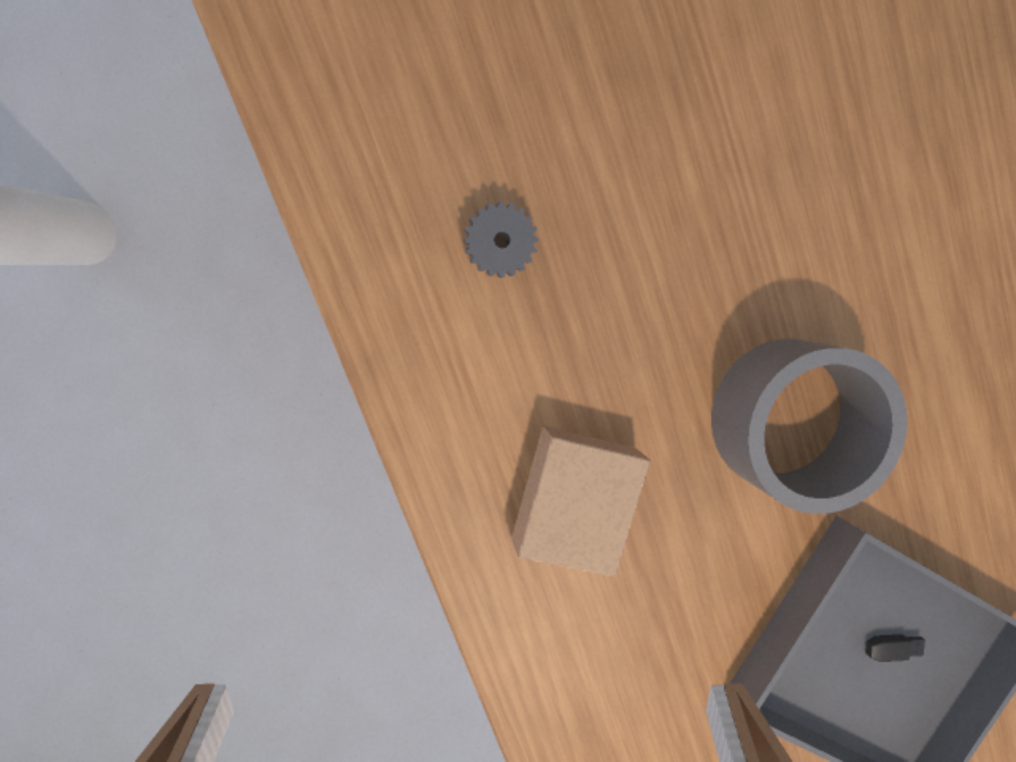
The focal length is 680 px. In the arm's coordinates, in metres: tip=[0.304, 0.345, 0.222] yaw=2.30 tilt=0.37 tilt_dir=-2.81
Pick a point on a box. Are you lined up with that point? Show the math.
Box: at (578, 502)
Going straight down, the gripper lands at: (430, 398)
Offset right in the image: about 0.080 m
Offset up in the image: about -0.057 m
Image right, in the arm's axes = (cos(yaw), sin(yaw)) = (cos(2.30), sin(2.30)) = (-0.666, 0.746)
Image up, in the arm's axes = (-sin(yaw), cos(yaw)) = (-0.746, -0.666)
Move = offset right * image right + offset up * image up = 0.080 * (-0.666, 0.746) + (-0.057) * (-0.746, -0.666) = (-0.011, 0.098) m
Goal = tip + move = (0.304, 0.345) + (-0.011, 0.098) = (0.293, 0.443) m
Length of the move = sqrt((-0.011)^2 + 0.098^2) = 0.099 m
Lined up (within 0.02 m)? 0.099 >= 0.02, so no
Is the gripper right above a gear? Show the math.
Gear: at (513, 234)
Going straight down, the gripper lands at: (430, 398)
Offset right in the image: about 0.047 m
Offset up in the image: about 0.091 m
Image right, in the arm's axes = (cos(yaw), sin(yaw)) = (cos(2.30), sin(2.30)) = (-0.666, 0.746)
Image up, in the arm's axes = (-sin(yaw), cos(yaw)) = (-0.746, -0.666)
Move = offset right * image right + offset up * image up = 0.047 * (-0.666, 0.746) + 0.091 * (-0.746, -0.666) = (-0.099, -0.026) m
Goal = tip + move = (0.304, 0.345) + (-0.099, -0.026) = (0.205, 0.319) m
Length of the move = sqrt((-0.099)^2 + (-0.026)^2) = 0.102 m
Lined up (within 0.02 m)? 0.102 >= 0.02, so no
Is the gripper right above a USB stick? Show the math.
USB stick: at (894, 648)
Going straight down, the gripper lands at: (430, 398)
Offset right in the image: about 0.297 m
Offset up in the image: about -0.175 m
Image right, in the arm's axes = (cos(yaw), sin(yaw)) = (cos(2.30), sin(2.30)) = (-0.666, 0.746)
Image up, in the arm's axes = (-sin(yaw), cos(yaw)) = (-0.746, -0.666)
Move = offset right * image right + offset up * image up = 0.297 * (-0.666, 0.746) + (-0.175) * (-0.746, -0.666) = (-0.067, 0.338) m
Goal = tip + move = (0.304, 0.345) + (-0.067, 0.338) = (0.237, 0.683) m
Length of the move = sqrt((-0.067)^2 + 0.338^2) = 0.345 m
Lined up (within 0.02 m)? 0.345 >= 0.02, so no
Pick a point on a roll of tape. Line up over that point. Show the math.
Roll of tape: at (851, 443)
Going straight down, the gripper lands at: (430, 398)
Offset right in the image: about 0.252 m
Offset up in the image: about -0.033 m
Image right, in the arm's axes = (cos(yaw), sin(yaw)) = (cos(2.30), sin(2.30)) = (-0.666, 0.746)
Image up, in the arm's axes = (-sin(yaw), cos(yaw)) = (-0.746, -0.666)
Move = offset right * image right + offset up * image up = 0.252 * (-0.666, 0.746) + (-0.033) * (-0.746, -0.666) = (-0.143, 0.210) m
Goal = tip + move = (0.304, 0.345) + (-0.143, 0.210) = (0.161, 0.555) m
Length of the move = sqrt((-0.143)^2 + 0.210^2) = 0.254 m
Already lined up (within 0.02 m)? 0.254 >= 0.02, so no
